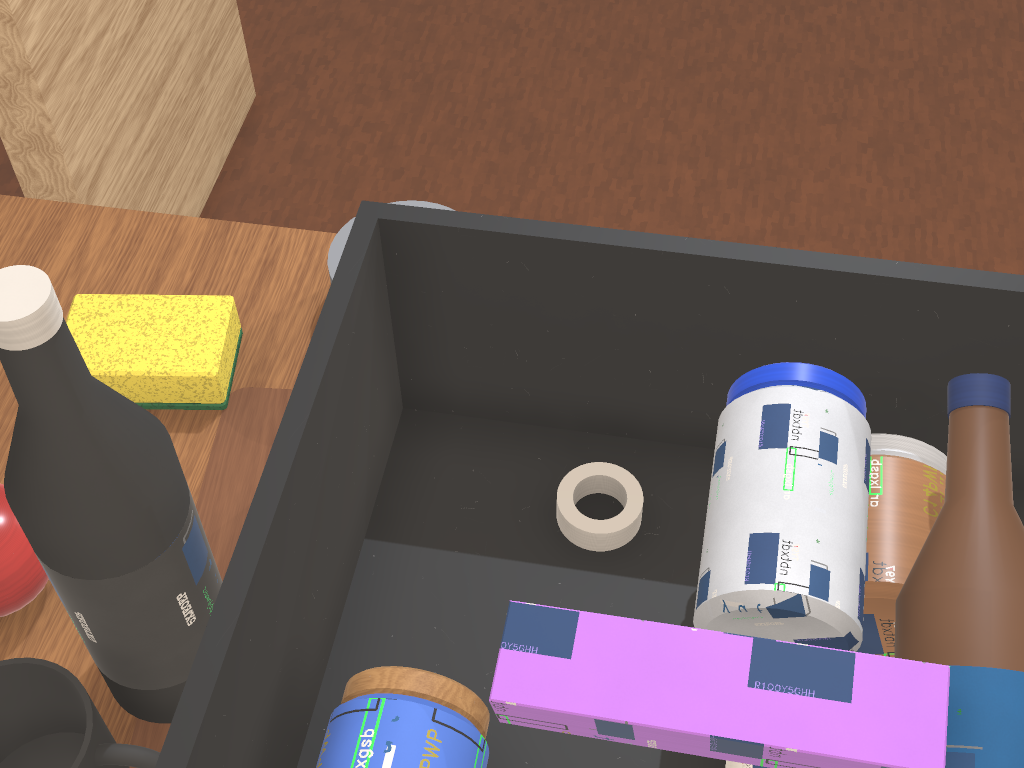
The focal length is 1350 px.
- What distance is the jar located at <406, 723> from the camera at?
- 640 millimetres.
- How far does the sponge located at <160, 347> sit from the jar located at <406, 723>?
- 332 millimetres.
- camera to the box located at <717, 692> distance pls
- 576 millimetres.
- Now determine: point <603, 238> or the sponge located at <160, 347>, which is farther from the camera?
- The sponge located at <160, 347>.
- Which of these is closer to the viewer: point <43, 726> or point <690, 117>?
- Point <43, 726>.
